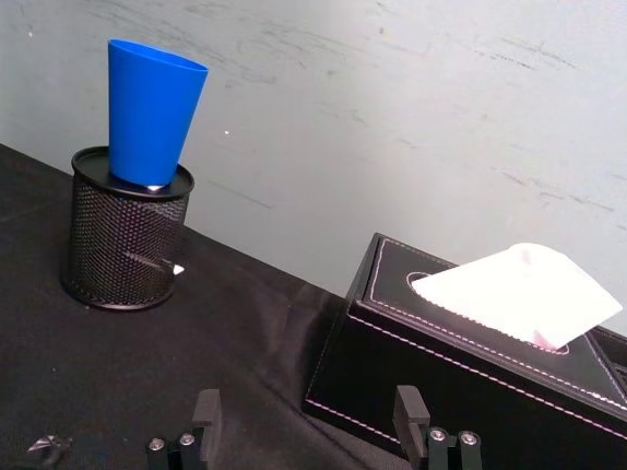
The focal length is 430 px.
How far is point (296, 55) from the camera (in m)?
0.61
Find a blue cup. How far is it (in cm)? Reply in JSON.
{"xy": [157, 84], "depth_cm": 25.4}
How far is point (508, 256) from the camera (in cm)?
27.7
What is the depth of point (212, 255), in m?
0.43
